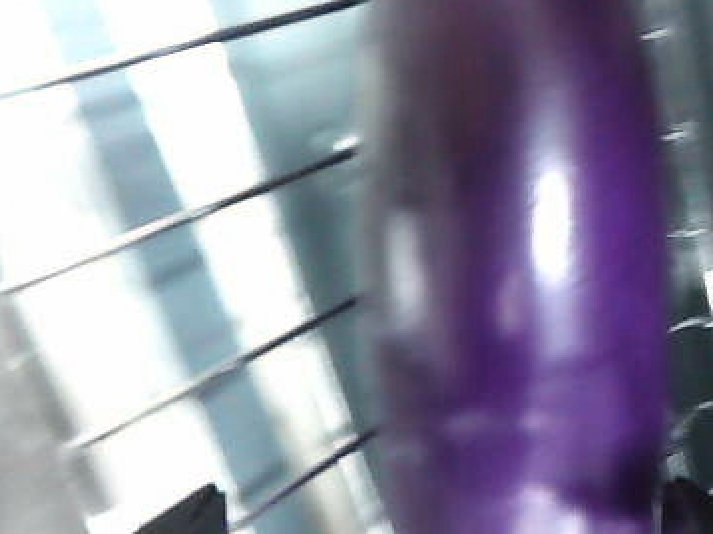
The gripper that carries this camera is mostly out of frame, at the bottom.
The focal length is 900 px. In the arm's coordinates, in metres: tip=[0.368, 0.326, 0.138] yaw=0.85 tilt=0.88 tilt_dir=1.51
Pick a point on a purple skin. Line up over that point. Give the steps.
Purple skin: pixel (516, 359)
Where the gripper would land: (451, 509)
Offset right in the picture ≈ -0.006 m, ignoring height (the point only appears right of the landing spot because of the viewpoint)
Offset up in the picture ≈ 0.020 m
Picture right, in the arm's axes = (cos(yaw), sin(yaw)) = (cos(0.85), sin(0.85)) = (0.660, 0.751)
Picture up, in the arm's axes = (-sin(yaw), cos(yaw)) = (-0.751, 0.660)
Move = offset right × picture right + offset up × picture up = -0.006 × (0.660, 0.751) + 0.020 × (-0.751, 0.660) = (-0.019, 0.009) m
Goal = tip + move = (0.368, 0.326) + (-0.019, 0.009) = (0.349, 0.335) m
Distance to move = √((-0.019)² + 0.009²) = 0.021 m
Lined up to begin with (within 0.02 m)? 0.021 ≥ 0.02, so no
